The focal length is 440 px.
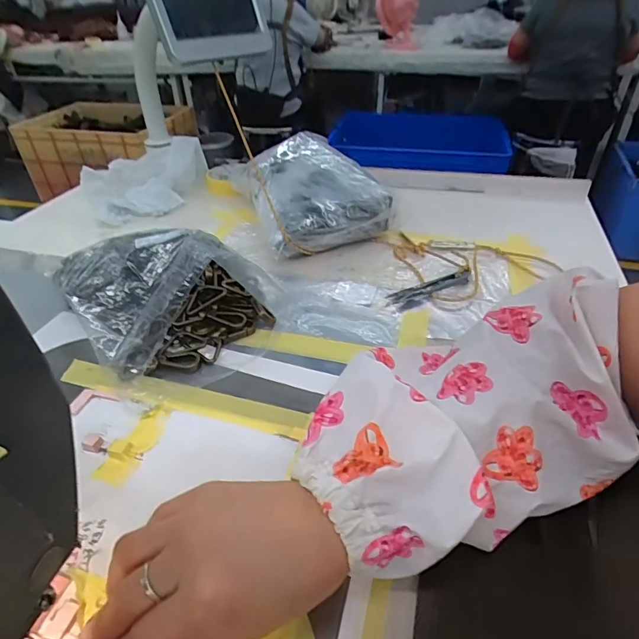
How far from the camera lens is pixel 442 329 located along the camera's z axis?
0.406m

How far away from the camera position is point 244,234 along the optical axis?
584 mm

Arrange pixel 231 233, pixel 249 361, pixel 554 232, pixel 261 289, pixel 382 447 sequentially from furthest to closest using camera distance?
pixel 554 232, pixel 231 233, pixel 261 289, pixel 249 361, pixel 382 447

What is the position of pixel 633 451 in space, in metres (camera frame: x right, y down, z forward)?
(0.164, 0.069, 0.232)

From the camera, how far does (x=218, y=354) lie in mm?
385

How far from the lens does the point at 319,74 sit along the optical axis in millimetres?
2561

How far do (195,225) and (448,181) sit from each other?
0.389m

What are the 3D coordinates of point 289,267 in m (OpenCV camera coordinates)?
(-0.034, -0.059, 0.497)

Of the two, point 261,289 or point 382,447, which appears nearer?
point 382,447

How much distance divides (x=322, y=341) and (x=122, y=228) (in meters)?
0.393

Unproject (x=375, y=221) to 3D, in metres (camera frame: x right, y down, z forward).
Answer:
(0.068, -0.118, 0.537)

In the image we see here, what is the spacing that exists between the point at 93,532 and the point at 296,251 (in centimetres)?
33.6

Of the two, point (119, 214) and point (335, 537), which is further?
point (119, 214)

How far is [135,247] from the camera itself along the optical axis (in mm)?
425

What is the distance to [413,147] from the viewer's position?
6.661 feet

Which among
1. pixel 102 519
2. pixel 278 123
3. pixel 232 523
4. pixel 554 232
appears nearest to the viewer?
pixel 232 523

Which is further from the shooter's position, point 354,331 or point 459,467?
point 354,331

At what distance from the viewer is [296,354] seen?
15.23 inches

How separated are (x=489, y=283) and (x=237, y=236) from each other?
12.61 inches

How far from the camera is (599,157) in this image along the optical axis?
7.733ft

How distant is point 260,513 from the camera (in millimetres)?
204

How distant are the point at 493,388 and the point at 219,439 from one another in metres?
0.187

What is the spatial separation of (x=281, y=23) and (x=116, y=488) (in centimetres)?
227.7
